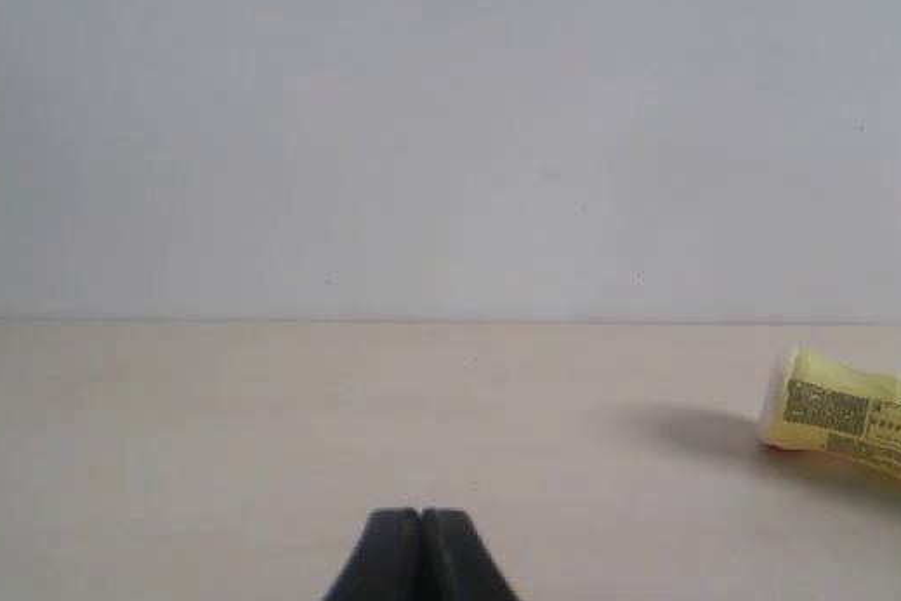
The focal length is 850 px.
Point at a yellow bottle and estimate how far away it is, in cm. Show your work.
Position in the image: (875, 424)
Edges: (866, 465), (893, 375)
Size in the image = sqrt((893 - 866)^2 + (465 - 375)^2) = 94 px
Real size ≈ 5.6 cm
Depth = focal length * real size / size in the image = 850 * 5.6 / 94 = 50.6 cm
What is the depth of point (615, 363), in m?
0.658
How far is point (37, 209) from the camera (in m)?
0.663
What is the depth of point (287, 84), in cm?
62.1
